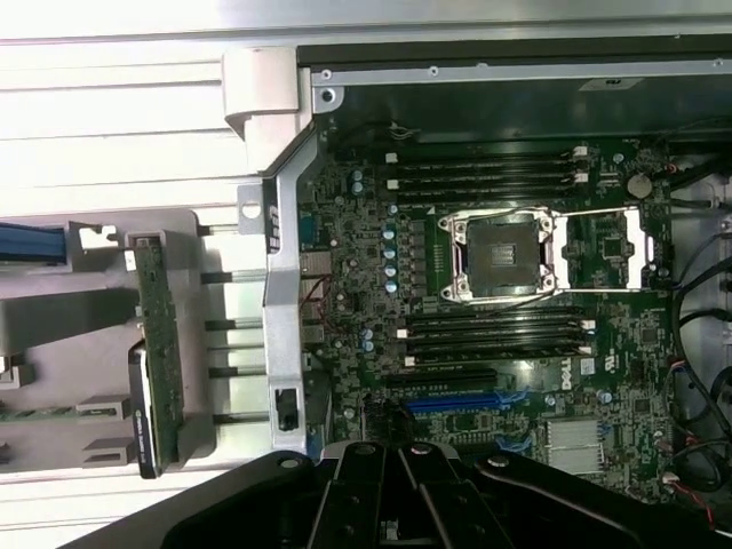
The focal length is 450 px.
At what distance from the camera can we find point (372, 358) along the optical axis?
0.362m

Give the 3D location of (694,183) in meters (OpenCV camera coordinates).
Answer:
(0.283, -0.083, 0.382)

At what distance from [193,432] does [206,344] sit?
71 mm

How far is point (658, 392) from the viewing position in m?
0.370

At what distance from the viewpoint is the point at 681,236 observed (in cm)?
37.3

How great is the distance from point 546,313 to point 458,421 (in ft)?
0.369

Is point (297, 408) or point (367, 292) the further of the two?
point (367, 292)

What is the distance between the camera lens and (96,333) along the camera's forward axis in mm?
368

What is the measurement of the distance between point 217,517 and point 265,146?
16.6 centimetres

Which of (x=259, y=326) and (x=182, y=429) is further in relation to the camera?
(x=259, y=326)

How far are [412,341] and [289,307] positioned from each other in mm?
168

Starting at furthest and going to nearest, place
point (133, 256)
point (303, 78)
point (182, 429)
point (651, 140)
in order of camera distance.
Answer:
point (651, 140) > point (182, 429) > point (133, 256) > point (303, 78)

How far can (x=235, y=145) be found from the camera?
0.372 m

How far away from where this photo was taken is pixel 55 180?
0.369 metres

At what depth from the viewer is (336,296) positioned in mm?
354

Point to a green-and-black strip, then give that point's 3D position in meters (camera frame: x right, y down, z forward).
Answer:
(156, 366), at (-0.142, 0.059, 0.304)

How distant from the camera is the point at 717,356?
386 mm

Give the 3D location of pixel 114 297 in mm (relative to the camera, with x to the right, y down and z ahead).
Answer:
(-198, 14, 354)
